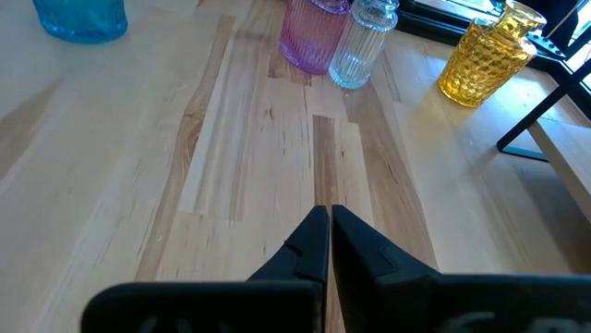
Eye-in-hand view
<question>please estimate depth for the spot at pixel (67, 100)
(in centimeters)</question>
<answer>That's 20.9 centimeters.</answer>
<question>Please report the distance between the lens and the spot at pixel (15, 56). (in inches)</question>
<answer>8.7 inches from the camera.</answer>
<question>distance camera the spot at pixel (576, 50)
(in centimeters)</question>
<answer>Approximately 249.7 centimeters.</answer>
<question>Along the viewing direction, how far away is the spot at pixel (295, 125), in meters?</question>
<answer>Looks like 0.255 meters.</answer>
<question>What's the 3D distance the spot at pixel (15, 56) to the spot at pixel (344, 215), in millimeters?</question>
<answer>roughly 277 millimeters</answer>
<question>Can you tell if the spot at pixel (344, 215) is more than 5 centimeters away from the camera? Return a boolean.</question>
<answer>true</answer>
